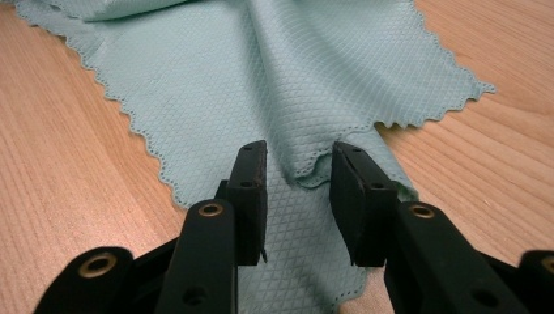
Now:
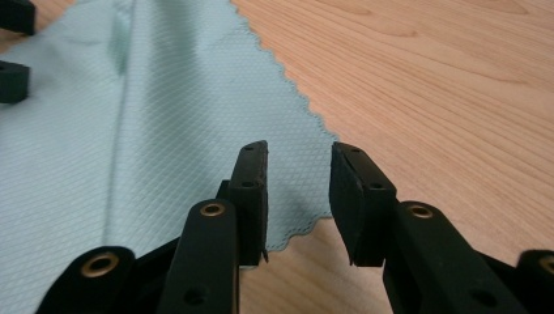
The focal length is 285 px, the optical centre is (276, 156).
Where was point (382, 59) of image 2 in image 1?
out of view
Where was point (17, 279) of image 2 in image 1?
[176, 99]
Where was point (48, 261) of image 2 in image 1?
[201, 91]
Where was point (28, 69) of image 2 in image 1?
out of view
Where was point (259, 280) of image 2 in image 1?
[387, 129]
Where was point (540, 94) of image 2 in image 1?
out of view
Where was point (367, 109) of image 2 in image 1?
[477, 29]
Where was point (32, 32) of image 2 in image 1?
out of view
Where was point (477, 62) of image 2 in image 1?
out of view
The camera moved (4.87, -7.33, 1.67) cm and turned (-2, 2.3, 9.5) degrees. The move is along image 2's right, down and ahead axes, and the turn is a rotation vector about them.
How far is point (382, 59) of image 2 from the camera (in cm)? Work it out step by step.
In image 1: out of view, so can't triangulate
Depth ≈ 16.8 cm
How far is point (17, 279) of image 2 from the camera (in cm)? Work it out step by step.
In image 1: (176, 99)
Lens distortion: small
Corrected for the turn = (176, 99) rotated by (2, -2.3, -9.5) degrees = (153, 106)
Shift in y = 106 - 279 = -173 px
Pixels from centre = 106 - 156 = -50 px
Depth = (focal length · move down - pixels from centre · move ahead) / shift = (285 · (-7.33) - (-50) · 1.67) / (-173) = (-2089.05 - (-83.5)) / (-173) = -2005.55 / (-173) = 11.6 cm
